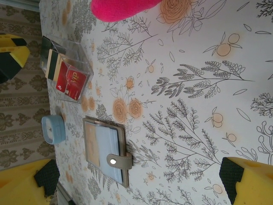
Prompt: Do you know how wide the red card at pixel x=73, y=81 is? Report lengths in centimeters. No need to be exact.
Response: To grasp the red card at pixel x=73, y=81, the gripper must open about 4 cm.

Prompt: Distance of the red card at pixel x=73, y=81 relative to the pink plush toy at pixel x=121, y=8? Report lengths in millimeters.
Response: The Euclidean distance from the pink plush toy at pixel x=121, y=8 to the red card at pixel x=73, y=81 measures 230 mm.

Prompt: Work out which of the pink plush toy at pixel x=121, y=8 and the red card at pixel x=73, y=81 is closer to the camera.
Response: Depth-wise, of the pink plush toy at pixel x=121, y=8 and the red card at pixel x=73, y=81, the nearer is the pink plush toy.

